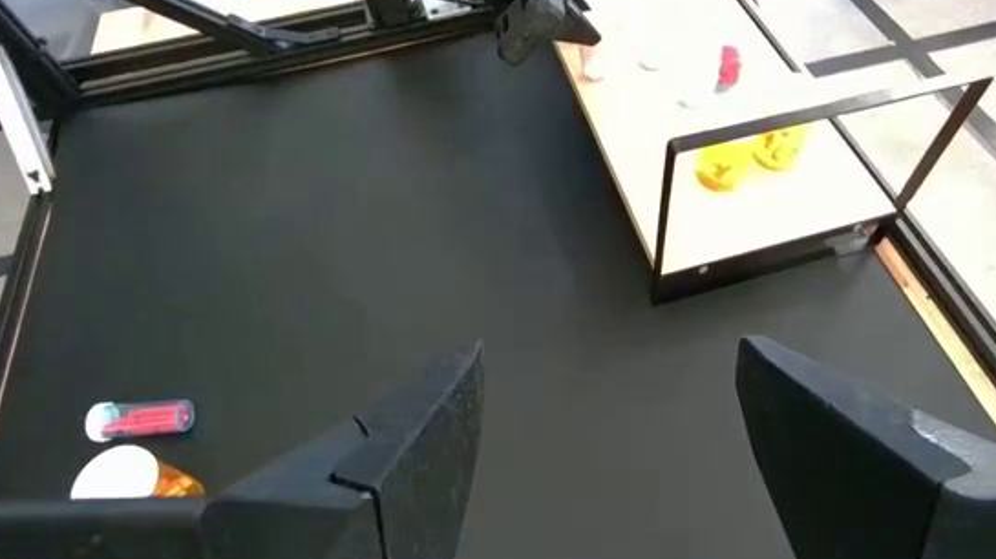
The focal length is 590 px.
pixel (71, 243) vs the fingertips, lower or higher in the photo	higher
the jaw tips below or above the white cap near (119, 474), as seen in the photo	above
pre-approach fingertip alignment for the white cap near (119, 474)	11.3 inches to the left, 7.4 inches down
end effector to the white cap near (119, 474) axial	7.6 inches
